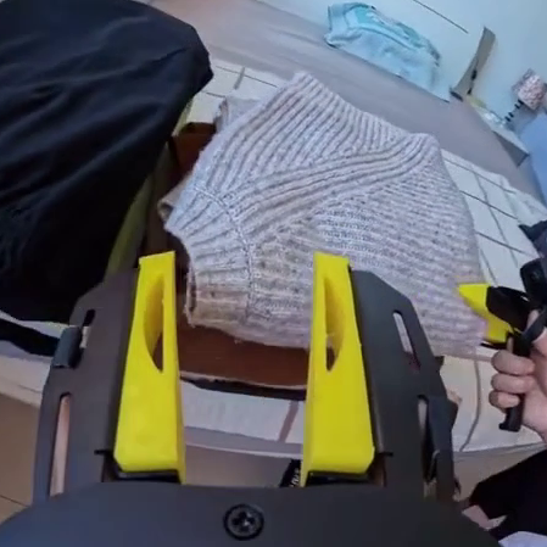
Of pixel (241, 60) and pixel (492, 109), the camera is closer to pixel (241, 60).
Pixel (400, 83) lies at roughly 5.4 ft from the camera.
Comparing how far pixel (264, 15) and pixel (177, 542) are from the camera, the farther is pixel (264, 15).
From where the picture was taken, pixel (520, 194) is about 4.4 ft away.
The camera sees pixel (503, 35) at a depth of 6.2 ft.
